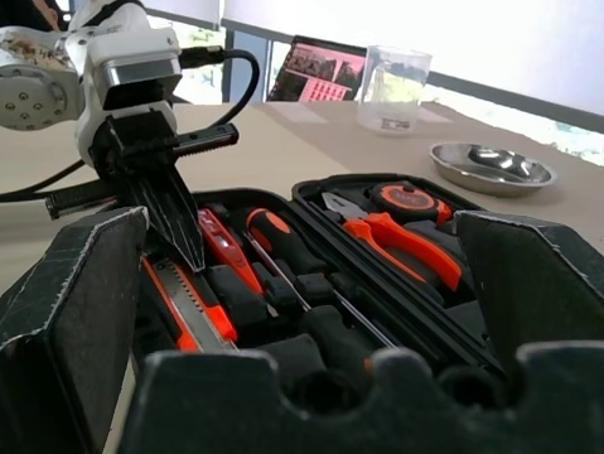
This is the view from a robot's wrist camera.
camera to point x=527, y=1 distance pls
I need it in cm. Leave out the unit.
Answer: 86.3
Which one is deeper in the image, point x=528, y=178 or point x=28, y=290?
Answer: point x=528, y=178
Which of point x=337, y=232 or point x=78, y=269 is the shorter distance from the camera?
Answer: point x=78, y=269
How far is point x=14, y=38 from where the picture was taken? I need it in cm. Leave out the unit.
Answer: 30.0
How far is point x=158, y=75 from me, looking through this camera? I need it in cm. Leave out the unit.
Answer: 25.3
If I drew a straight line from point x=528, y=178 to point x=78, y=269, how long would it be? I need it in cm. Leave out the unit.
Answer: 57.3
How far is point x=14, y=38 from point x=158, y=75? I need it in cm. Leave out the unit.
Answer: 12.5
